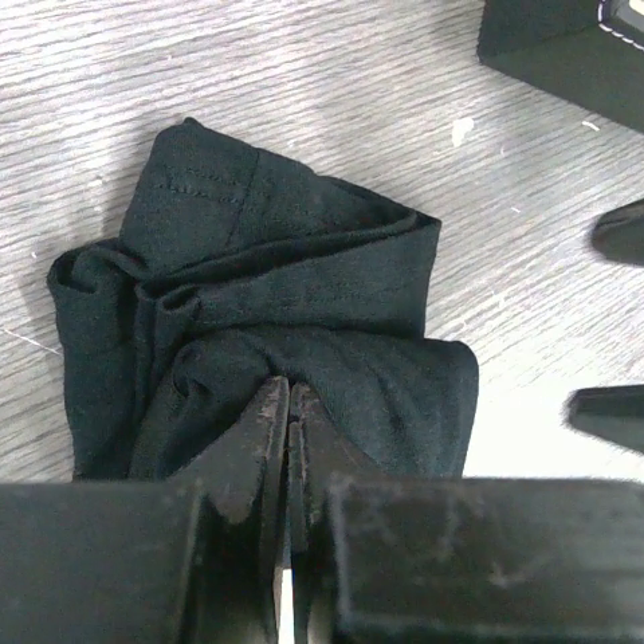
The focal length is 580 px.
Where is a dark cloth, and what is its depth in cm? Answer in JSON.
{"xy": [258, 281], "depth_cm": 14.2}
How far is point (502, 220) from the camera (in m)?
0.205
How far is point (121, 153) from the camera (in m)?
0.142
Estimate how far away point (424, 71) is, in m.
0.180
